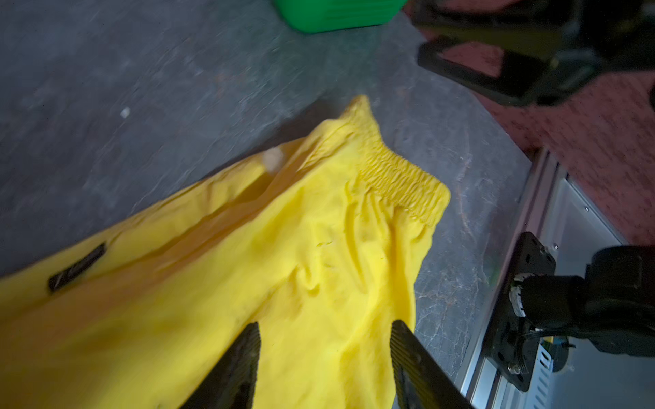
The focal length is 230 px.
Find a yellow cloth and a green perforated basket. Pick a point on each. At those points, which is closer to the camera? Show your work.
Yellow cloth: pixel (296, 249), depth: about 19.7 cm
Green perforated basket: pixel (312, 16), depth: about 28.7 cm
Compare the depths: 19.7 < 28.7
Closer to the camera: yellow cloth
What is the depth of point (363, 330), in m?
0.224
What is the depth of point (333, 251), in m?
0.213
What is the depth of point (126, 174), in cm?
19.9
